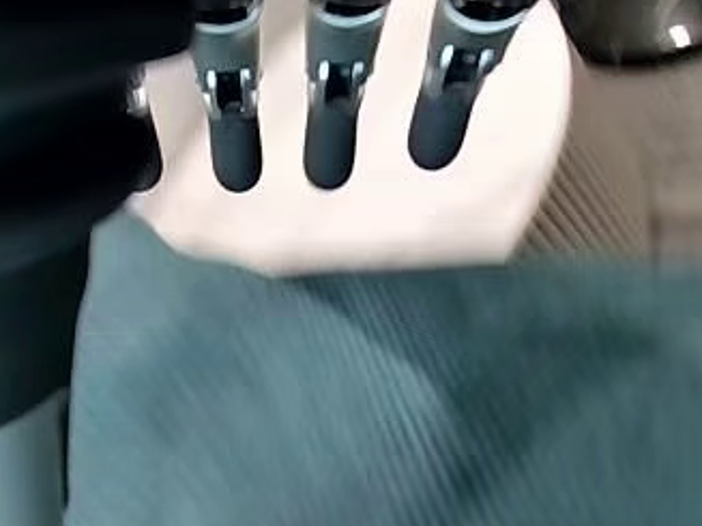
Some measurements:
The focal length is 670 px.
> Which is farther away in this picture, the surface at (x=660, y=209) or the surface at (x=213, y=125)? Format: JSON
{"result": "surface at (x=660, y=209)"}
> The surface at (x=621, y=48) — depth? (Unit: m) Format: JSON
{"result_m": 0.955}
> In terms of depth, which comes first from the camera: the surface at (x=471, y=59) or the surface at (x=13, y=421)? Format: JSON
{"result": "surface at (x=13, y=421)"}
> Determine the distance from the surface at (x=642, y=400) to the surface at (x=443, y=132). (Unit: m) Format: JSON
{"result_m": 0.073}
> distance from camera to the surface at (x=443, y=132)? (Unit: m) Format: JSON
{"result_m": 0.173}
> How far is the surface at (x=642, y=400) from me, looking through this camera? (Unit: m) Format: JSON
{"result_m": 0.155}
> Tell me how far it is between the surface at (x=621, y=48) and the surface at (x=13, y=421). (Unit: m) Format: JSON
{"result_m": 1.001}
